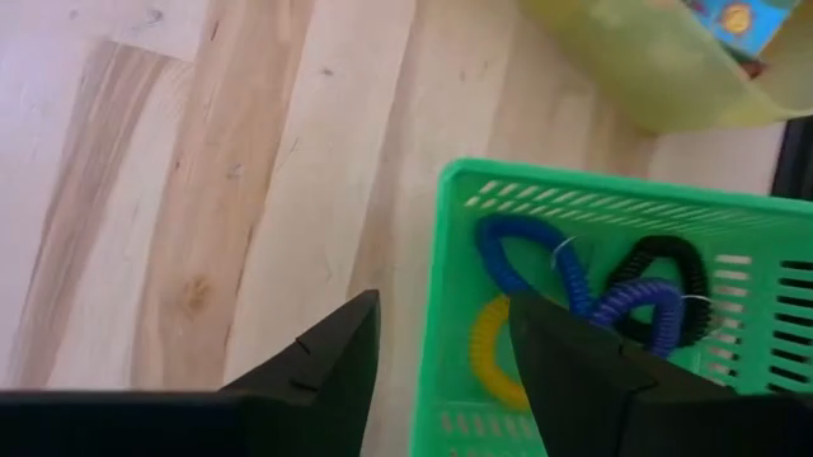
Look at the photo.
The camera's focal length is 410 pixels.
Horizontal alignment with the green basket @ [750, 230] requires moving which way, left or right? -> right
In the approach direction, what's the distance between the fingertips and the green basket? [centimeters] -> 5.9
